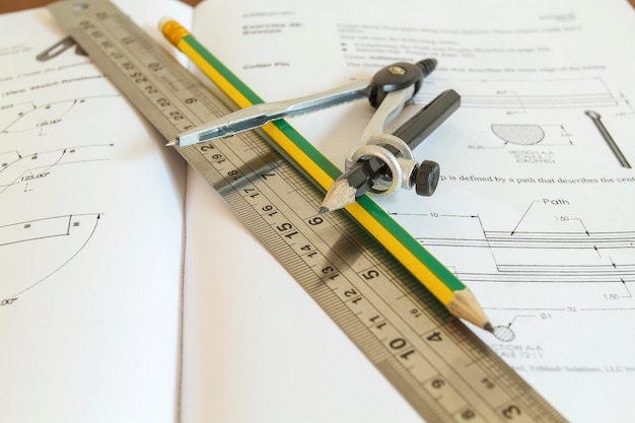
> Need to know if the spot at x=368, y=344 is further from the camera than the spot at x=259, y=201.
no
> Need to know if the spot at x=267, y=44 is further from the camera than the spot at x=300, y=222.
yes
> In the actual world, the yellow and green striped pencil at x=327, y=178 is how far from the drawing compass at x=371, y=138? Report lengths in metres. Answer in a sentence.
In the real scene, the yellow and green striped pencil at x=327, y=178 and the drawing compass at x=371, y=138 are separated by 0.018m, point to point.
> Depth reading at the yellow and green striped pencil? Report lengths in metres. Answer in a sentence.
Along the camera's viewing axis, the yellow and green striped pencil is 0.282m out.
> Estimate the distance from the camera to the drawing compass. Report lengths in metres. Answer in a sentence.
The drawing compass has a depth from the camera of 0.283m.
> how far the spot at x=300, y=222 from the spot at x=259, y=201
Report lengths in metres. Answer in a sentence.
The real-world distance between the spot at x=300, y=222 and the spot at x=259, y=201 is approximately 0.016m.
